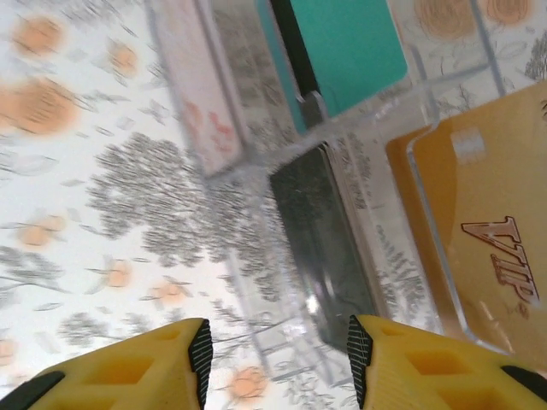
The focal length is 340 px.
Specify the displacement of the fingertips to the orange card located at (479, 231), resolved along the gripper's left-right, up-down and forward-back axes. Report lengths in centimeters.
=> 6.1 cm to the right; 2.2 cm up; 1.8 cm forward.
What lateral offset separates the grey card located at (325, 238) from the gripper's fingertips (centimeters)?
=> 1.7 cm to the right.
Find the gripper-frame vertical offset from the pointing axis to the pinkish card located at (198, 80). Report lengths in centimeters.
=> 5.9 cm up.
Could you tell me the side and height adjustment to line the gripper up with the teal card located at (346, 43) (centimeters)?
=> 2.3 cm to the right; 7.4 cm up.
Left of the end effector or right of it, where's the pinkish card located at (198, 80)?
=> Left.
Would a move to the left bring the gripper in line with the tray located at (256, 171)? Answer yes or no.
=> Yes.
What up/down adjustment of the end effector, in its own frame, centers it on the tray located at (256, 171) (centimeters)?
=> 1.0 cm up.
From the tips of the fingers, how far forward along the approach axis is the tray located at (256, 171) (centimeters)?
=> 10.8 cm.
